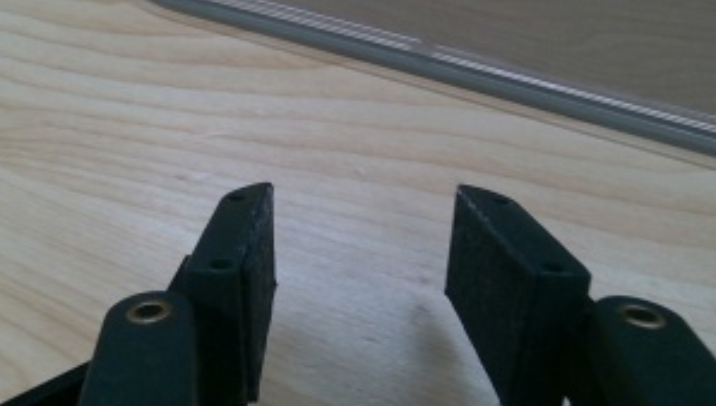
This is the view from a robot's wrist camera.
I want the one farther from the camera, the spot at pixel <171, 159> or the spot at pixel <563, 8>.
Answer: Farther: the spot at pixel <563, 8>
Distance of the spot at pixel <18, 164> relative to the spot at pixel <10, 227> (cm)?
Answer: Somewhere around 2.1 cm.
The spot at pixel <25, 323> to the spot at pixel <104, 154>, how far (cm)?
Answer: Around 4.9 cm.
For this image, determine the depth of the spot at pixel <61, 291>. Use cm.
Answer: 11.7 cm or so.
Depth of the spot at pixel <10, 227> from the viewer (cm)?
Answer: The depth is 12.6 cm.
